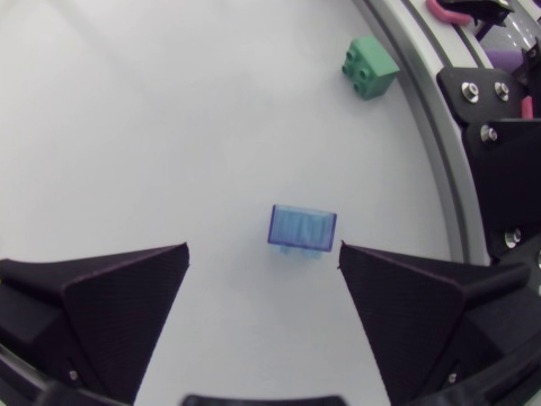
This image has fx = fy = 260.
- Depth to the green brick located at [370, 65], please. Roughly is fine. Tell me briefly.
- Estimated at 13 cm.
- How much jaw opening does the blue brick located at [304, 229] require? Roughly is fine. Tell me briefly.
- Just about 2 cm.
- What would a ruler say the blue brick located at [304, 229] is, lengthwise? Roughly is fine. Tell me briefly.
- Around 3 cm, longest side.
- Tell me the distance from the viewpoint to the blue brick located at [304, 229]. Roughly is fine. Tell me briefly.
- 12 cm.
